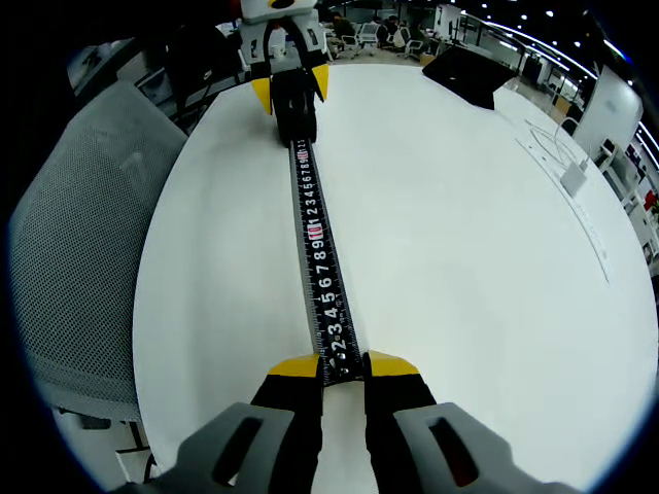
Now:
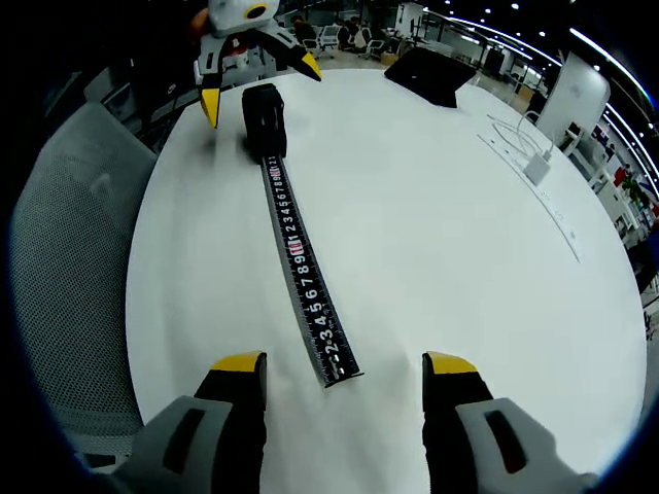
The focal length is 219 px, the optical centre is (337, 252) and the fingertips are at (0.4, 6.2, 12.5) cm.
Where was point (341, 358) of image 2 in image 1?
[348, 357]
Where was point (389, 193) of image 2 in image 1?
[420, 189]
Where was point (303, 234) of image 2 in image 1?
[324, 217]
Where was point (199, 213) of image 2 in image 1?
[223, 192]
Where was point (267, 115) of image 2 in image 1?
[295, 99]
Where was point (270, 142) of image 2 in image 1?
[299, 126]
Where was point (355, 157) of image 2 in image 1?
[388, 150]
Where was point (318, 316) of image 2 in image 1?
[329, 307]
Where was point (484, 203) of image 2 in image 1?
[518, 208]
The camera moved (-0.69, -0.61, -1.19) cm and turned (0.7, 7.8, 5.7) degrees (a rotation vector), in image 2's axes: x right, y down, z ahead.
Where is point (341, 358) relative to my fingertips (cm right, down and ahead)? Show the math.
In image 1: (348, 357)
Lens distortion: small
Without the rotation = (348, 357) rotated by (-0.7, -7.8, -5.7) degrees = (329, 360)
Shift in x = 329 - 341 = -12 px
Pixels from centre = 329 - 337 = -8 px
Depth = (focal length * move right - pixels from centre * move ahead) / shift = (219 * (-0.69) - (-8) * (-1.19)) / (-12) = (-151.11 - 9.52) / (-12) = -160.63 / (-12) = 13.4 cm
Right of the camera ≈ 0.3 cm
Down from the camera ≈ 7.1 cm
From the fingertips = (right, down, depth) - fingertips = (0.3, 7.1, 13.4) - (0.4, 6.2, 12.5) = (-0.1, 0.9, 0.9) cm
Between the fingers? maybe
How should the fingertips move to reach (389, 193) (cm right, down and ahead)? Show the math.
In image 1: (420, 189)
Lens distortion: small
Without the rotation = (420, 189) rotated by (-0.7, -7.8, -5.7) degrees = (381, 188)
Shift in x = 381 - 389 = -8 px, too small to triangulate
Depth ≈ 21.6 cm
Right of the camera ≈ 5.3 cm
Down from the camera ≈ -6.0 cm
From the fingertips = (right, down, depth) - fingertips = (5.3, -6.0, 21.6) - (0.4, 6.2, 12.5) = (4.9, -12.2, 9.1) cm
Between the fingers? no
